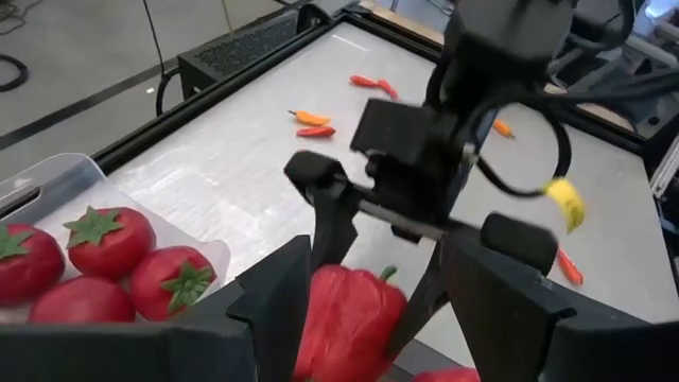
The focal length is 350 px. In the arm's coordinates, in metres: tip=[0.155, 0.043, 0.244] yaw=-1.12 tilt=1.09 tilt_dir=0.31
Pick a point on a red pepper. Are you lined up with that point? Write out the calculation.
Red pepper: pixel (357, 304)
Spot straight below the gripper: (310, 356)
Error right in the image ≈ 0.022 m
Error up in the image ≈ 0.025 m
Image right, in the arm's axes = (cos(yaw), sin(yaw)) = (cos(-1.12), sin(-1.12)) = (0.436, -0.900)
Image up, in the arm's axes = (-sin(yaw), cos(yaw)) = (0.900, 0.436)
Move = error right * image right + error up * image up = 0.022 * (0.436, -0.900) + 0.025 * (0.900, 0.436) = (0.032, -0.009) m
Goal = tip + move = (0.155, 0.043) + (0.032, -0.009) = (0.187, 0.034) m
Length of the move = sqrt(0.032^2 + (-0.009)^2) = 0.033 m
Lined up (within 0.02 m)? 0.033 >= 0.02, so no
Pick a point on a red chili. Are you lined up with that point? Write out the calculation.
Red chili: pixel (321, 132)
Spot straight below the gripper: (310, 356)
Error right in the image ≈ 0.020 m
Error up in the image ≈ 0.360 m
Image right, in the arm's axes = (cos(yaw), sin(yaw)) = (cos(-1.12), sin(-1.12)) = (0.436, -0.900)
Image up, in the arm's axes = (-sin(yaw), cos(yaw)) = (0.900, 0.436)
Move = error right * image right + error up * image up = 0.020 * (0.436, -0.900) + 0.360 * (0.900, 0.436) = (0.333, 0.139) m
Goal = tip + move = (0.155, 0.043) + (0.333, 0.139) = (0.488, 0.182) m
Length of the move = sqrt(0.333^2 + 0.139^2) = 0.361 m
Lined up (within 0.02 m)? 0.361 >= 0.02, so no
